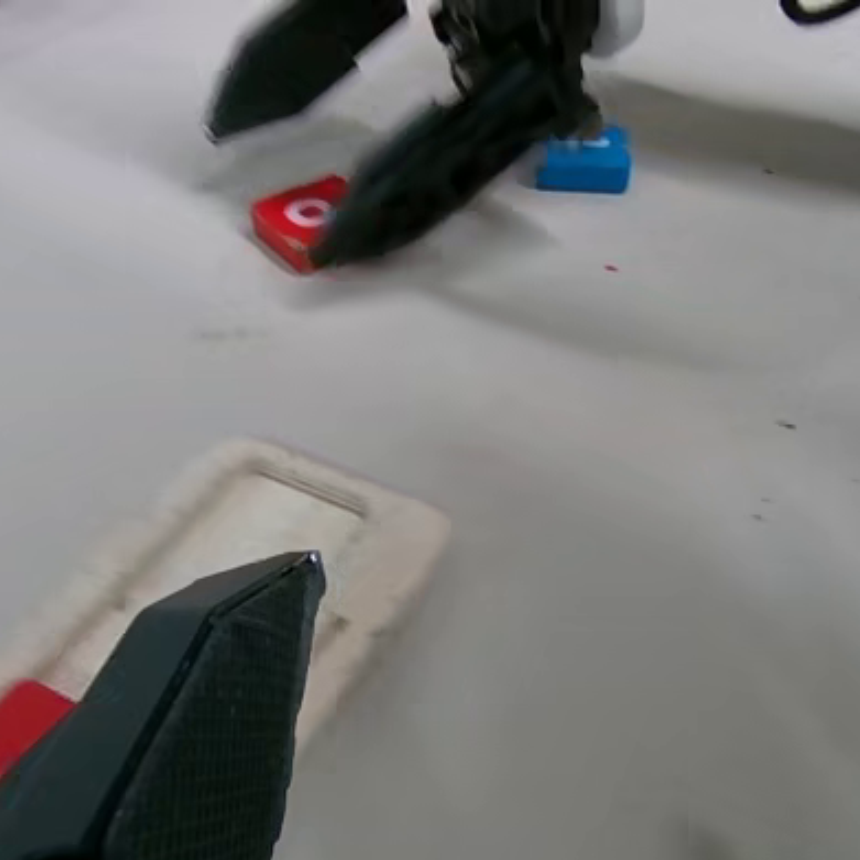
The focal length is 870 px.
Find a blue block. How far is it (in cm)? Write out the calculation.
Position in the image: (594, 166)
Edges: (542, 159), (630, 159)
Size in pixels = 630 - 542 = 88 px
True size ≈ 2.8 cm
Depth = focal length · true size / size in pixels = 870 · 2.8 / 88 = 27.7 cm
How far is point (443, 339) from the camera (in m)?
0.226
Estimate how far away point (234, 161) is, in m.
0.281
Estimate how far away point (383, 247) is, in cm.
24.1
